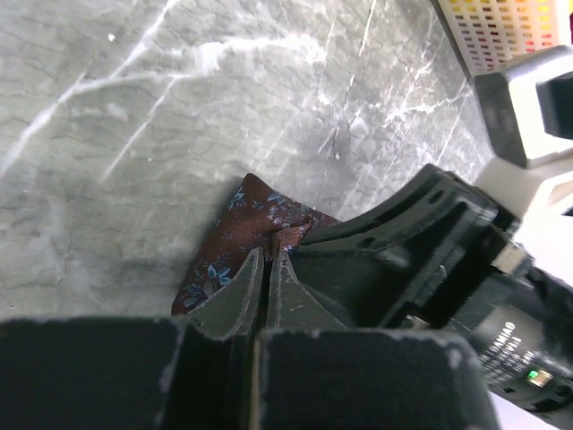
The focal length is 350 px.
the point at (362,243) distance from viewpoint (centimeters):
14.9
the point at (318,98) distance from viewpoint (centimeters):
23.5
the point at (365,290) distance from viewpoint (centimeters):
15.5
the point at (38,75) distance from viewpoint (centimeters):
12.7
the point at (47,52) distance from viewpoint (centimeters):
12.8
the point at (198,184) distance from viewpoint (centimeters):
18.2
